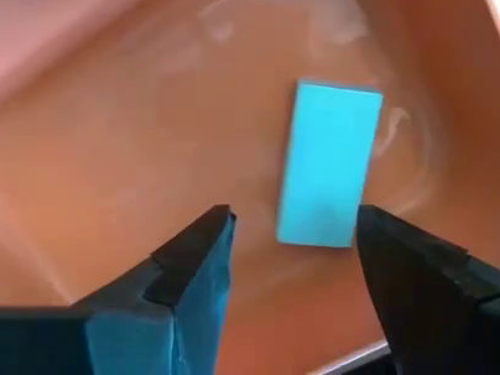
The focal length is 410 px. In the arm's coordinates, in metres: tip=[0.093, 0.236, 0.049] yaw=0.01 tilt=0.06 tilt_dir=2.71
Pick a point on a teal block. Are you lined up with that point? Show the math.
Teal block: pixel (329, 181)
Where the gripper would land: (295, 166)
Error right in the picture: about 0.013 m
Error up in the picture: about -0.006 m
Picture right, in the arm's axes = (cos(yaw), sin(yaw)) = (cos(0.01), sin(0.01)) = (1.000, 0.010)
Picture up, in the arm's axes = (-sin(yaw), cos(yaw)) = (-0.010, 1.000)
Move = error right * picture right + error up * picture up = 0.013 * (1.000, 0.010) + (-0.006) * (-0.010, 1.000) = (0.013, -0.006) m
Target = tip + move = (0.093, 0.236) + (0.013, -0.006) = (0.106, 0.230) m
Length of the move = sqrt(0.013^2 + (-0.006)^2) = 0.014 m
Lined up (within 0.02 m)? 0.014 < 0.02, so yes
